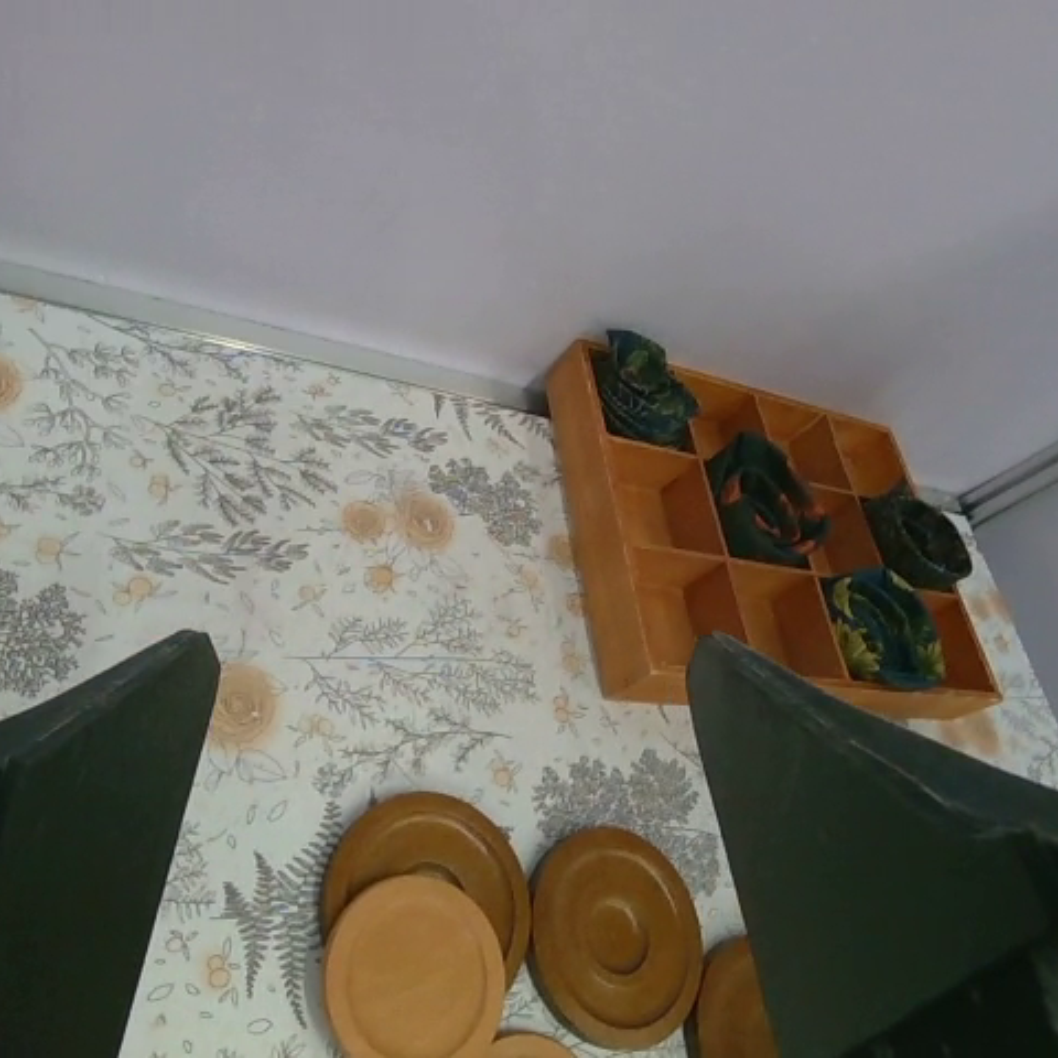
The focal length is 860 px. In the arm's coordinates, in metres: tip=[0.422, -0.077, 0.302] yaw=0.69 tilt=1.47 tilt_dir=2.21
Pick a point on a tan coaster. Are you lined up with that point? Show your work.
Tan coaster: at (620, 948)
Where the gripper would land if lowered vertically: (145, 913)
Error right in the image ≈ 0.244 m
Error up in the image ≈ 0.001 m
Image right, in the arm's axes = (cos(yaw), sin(yaw)) = (cos(0.69), sin(0.69)) = (0.771, 0.637)
Image up, in the arm's axes = (-sin(yaw), cos(yaw)) = (-0.637, 0.771)
Move = error right · image right + error up · image up = 0.244 · (0.771, 0.637) + 0.001 · (-0.637, 0.771) = (0.187, 0.156) m
Goal = tip + move = (0.422, -0.077) + (0.187, 0.156) = (0.609, 0.079) m
Length of the move = √(0.187² + 0.156²) = 0.244 m
Lined up (within 0.02 m)? 0.244 ≥ 0.02, so no
